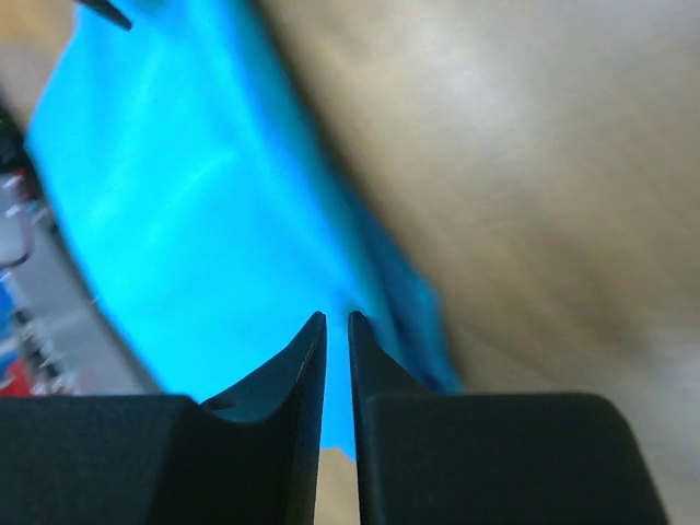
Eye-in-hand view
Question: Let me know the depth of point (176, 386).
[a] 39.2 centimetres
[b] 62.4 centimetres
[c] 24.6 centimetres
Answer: c

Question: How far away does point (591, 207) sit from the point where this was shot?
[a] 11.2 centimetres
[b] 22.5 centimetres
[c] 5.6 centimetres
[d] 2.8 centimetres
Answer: a

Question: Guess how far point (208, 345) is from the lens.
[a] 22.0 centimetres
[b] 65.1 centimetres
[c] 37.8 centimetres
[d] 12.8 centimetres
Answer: a

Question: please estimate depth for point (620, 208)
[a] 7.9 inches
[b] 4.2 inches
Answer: b

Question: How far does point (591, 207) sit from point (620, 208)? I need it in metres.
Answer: 0.007 metres

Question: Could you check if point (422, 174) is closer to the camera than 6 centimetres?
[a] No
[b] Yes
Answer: a

